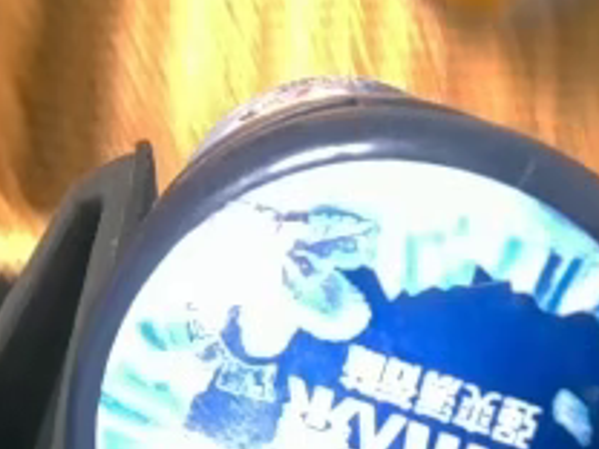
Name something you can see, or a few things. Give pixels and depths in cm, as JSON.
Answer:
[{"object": "jar", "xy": [413, 441], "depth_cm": 6.7}]

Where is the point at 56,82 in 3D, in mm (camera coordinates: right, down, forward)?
(-69, -40, 262)

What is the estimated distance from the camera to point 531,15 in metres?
0.27

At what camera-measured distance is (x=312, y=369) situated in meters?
0.07

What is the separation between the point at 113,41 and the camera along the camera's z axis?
0.873ft

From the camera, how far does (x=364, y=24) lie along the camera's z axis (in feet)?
0.89

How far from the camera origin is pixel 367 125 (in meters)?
0.07

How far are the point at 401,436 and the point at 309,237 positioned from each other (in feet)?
0.05

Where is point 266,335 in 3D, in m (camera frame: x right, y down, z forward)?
(-0.002, 0.008, 0.067)

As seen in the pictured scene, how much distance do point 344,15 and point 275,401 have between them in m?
0.22

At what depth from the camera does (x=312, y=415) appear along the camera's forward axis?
0.221 ft

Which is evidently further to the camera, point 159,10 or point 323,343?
point 159,10

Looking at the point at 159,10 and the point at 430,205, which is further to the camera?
the point at 159,10

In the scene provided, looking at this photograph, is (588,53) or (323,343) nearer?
(323,343)

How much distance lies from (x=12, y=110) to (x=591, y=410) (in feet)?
0.66

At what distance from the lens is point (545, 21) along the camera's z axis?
0.904 ft

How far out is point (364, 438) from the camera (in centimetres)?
6.7

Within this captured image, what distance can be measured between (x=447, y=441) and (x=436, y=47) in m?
0.22
